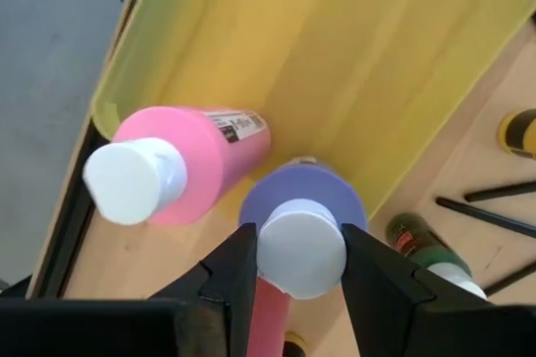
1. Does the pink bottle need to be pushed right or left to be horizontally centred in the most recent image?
right
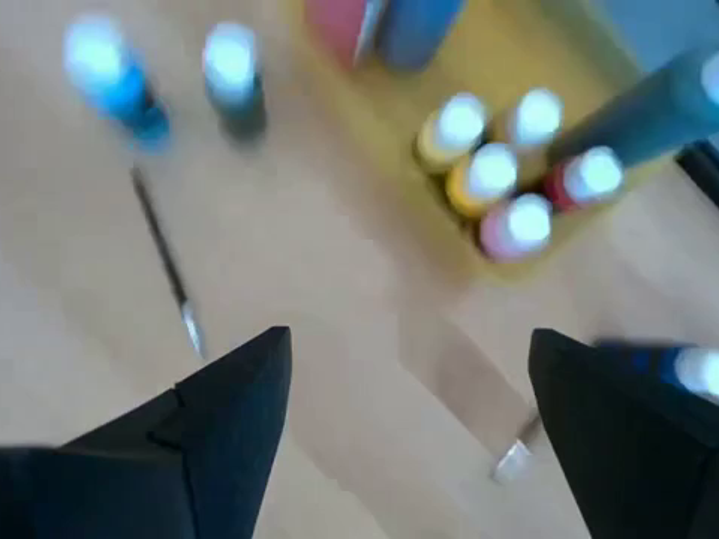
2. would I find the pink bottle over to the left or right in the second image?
right
